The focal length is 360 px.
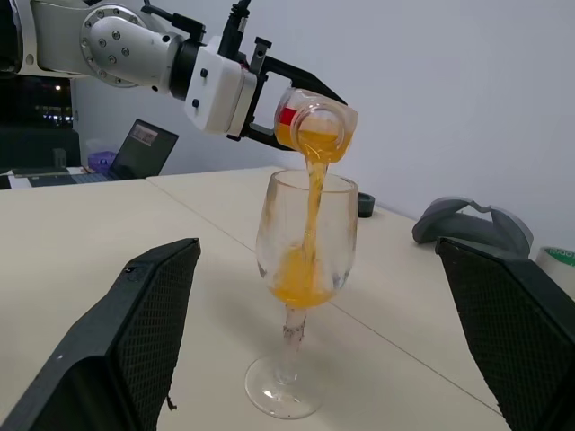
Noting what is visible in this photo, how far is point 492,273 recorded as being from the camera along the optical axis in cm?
7.6

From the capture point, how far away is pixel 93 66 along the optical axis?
0.253 m

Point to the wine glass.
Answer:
[304, 269]

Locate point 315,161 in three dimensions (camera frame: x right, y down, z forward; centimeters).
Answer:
(1.9, -3.9, 24.5)

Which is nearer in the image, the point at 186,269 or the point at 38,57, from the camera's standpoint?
the point at 186,269

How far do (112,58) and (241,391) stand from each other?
26.9 centimetres

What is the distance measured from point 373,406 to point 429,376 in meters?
0.072

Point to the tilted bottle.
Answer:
(315, 127)

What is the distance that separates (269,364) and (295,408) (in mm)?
47

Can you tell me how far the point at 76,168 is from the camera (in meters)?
0.934

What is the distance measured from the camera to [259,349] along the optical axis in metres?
0.316

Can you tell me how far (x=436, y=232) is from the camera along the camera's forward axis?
1.920ft

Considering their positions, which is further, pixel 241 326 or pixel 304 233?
pixel 241 326

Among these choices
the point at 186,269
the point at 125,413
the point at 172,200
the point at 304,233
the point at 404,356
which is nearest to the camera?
the point at 125,413

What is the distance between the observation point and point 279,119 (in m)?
0.250

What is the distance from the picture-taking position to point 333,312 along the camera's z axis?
38.9 centimetres

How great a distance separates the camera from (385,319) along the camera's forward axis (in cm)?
39.0

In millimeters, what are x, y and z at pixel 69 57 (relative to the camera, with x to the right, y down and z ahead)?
(-160, -116, 249)

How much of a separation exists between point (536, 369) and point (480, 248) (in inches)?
1.15
